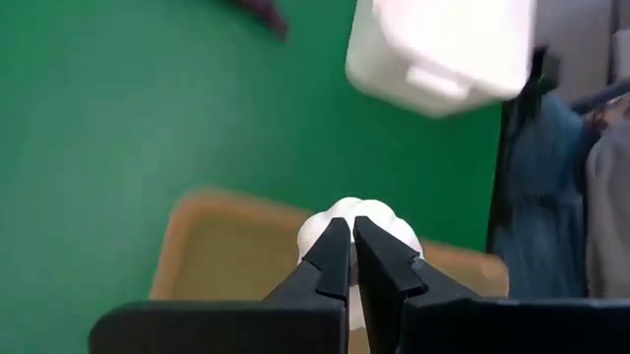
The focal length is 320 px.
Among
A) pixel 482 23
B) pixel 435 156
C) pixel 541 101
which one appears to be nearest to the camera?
pixel 482 23

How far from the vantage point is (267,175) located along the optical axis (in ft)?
0.867

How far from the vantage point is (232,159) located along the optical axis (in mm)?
255

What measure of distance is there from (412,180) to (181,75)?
22.7 cm

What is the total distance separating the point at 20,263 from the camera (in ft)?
0.658

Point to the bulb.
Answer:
(372, 209)

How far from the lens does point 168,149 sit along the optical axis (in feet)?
0.780

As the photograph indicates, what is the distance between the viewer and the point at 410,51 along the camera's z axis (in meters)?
0.230

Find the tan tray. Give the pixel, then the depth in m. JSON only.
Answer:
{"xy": [227, 247], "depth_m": 0.212}

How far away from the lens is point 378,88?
0.300m

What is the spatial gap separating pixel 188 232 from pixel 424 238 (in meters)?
0.221

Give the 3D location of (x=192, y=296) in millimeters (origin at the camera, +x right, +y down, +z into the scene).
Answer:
(-81, 75, 205)

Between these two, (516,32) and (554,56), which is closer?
(516,32)

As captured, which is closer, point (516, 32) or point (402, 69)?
point (402, 69)

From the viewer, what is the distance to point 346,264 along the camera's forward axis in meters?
0.071

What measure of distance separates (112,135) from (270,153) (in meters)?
0.114

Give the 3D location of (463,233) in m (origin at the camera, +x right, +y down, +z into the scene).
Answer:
(0.153, 0.056, 0.335)

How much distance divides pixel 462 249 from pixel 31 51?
0.395 m

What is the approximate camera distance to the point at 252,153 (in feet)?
0.857
